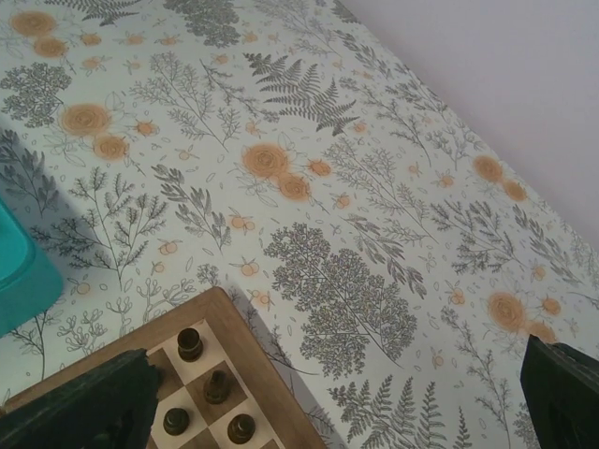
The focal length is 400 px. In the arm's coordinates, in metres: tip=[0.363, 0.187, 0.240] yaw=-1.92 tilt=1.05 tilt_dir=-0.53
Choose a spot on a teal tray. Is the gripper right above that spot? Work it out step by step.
Teal tray: pixel (19, 280)
Spot straight below the gripper: (256, 448)
Offset right in the image ≈ -0.163 m
Offset up in the image ≈ 0.083 m
Image right, in the arm's axes = (cos(yaw), sin(yaw)) = (cos(-1.92), sin(-1.92)) = (-0.342, -0.940)
Image up, in the arm's axes = (-sin(yaw), cos(yaw)) = (0.940, -0.342)
Move = offset right * image right + offset up * image up = -0.163 * (-0.342, -0.940) + 0.083 * (0.940, -0.342) = (0.134, 0.125) m
New position = tip + move = (0.363, 0.187) + (0.134, 0.125) = (0.497, 0.312) m
Distance to move = sqrt(0.134^2 + 0.125^2) = 0.183 m
Lined up (within 0.02 m)? 0.183 >= 0.02, so no
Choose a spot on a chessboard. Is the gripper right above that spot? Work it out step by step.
Chessboard: pixel (214, 346)
Spot straight below the gripper: (256, 448)
Offset right in the image ≈ -0.039 m
Offset up in the image ≈ 0.060 m
Image right, in the arm's axes = (cos(yaw), sin(yaw)) = (cos(-1.92), sin(-1.92)) = (-0.342, -0.940)
Image up, in the arm's axes = (-sin(yaw), cos(yaw)) = (0.940, -0.342)
Move = offset right * image right + offset up * image up = -0.039 * (-0.342, -0.940) + 0.060 * (0.940, -0.342) = (0.070, 0.016) m
New position = tip + move = (0.363, 0.187) + (0.070, 0.016) = (0.433, 0.203) m
Distance to move = sqrt(0.070^2 + 0.016^2) = 0.072 m
Lined up (within 0.02 m)? 0.072 >= 0.02, so no
